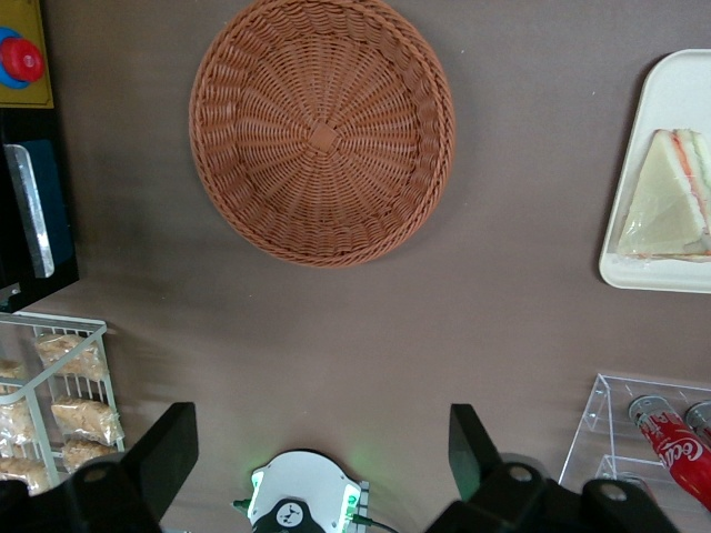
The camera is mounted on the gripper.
measured distance the cream tray at <644, 273> to the sandwich at <667, 212> (cm): 10.7
the sandwich at <667, 212> distance from viewpoint (cm): 44.9
viewer distance to the spot at <323, 79> (cm): 47.9
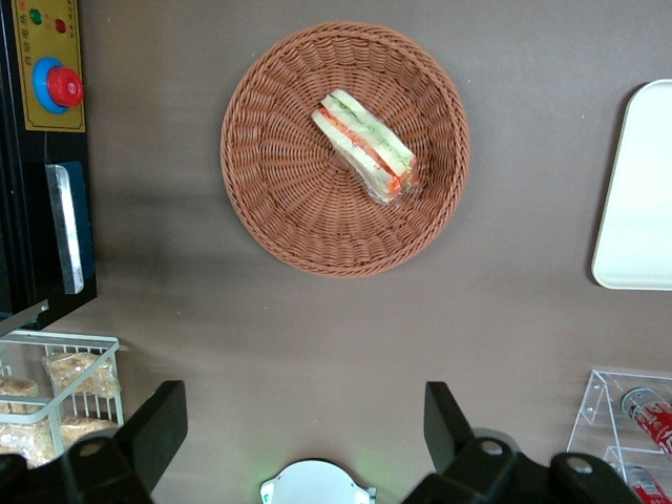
measured distance the basket at <284, 168> to the tray at <639, 201> (cm): 46.3
the spot at <153, 60> distance from viewpoint (cm): 50.8
viewer distance to the sandwich at <368, 145> (cm): 42.9
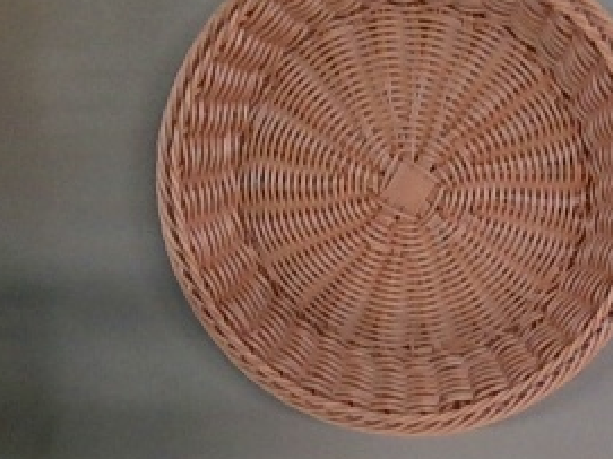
measured distance the spot at <125, 340> to the spot at <331, 455> (cm): 16.1
the spot at <125, 340> distance from viewpoint (cm): 61.4
viewer distance to the spot at <204, 130> (cm): 54.7
